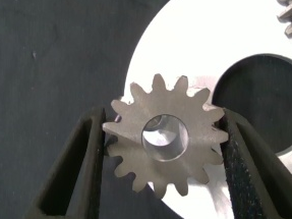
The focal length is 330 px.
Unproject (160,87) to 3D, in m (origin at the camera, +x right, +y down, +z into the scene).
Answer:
(0.005, -0.007, 0.110)

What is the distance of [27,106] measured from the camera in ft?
0.584

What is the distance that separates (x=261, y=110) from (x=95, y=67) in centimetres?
8.8

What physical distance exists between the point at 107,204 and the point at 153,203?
0.082ft

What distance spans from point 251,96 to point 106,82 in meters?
0.075

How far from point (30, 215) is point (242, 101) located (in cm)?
12.5

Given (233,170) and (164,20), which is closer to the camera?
(233,170)

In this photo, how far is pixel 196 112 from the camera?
111 mm

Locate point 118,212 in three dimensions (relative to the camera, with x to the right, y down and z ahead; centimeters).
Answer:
(-1.5, 5.6, 17.8)

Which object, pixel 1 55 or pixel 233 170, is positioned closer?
pixel 233 170

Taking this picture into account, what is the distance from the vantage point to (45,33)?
176 millimetres

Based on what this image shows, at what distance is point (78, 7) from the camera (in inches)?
6.84

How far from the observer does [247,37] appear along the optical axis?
6.41 inches

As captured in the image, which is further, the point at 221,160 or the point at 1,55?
the point at 1,55

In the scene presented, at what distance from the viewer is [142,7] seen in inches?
6.75

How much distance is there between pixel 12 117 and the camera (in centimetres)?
17.9

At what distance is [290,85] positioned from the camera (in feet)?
0.549

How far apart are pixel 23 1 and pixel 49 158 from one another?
0.085m

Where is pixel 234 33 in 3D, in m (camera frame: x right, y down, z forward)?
(0.042, -0.037, 0.163)

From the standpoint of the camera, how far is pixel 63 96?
17.6cm

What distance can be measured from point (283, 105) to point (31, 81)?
0.131 meters
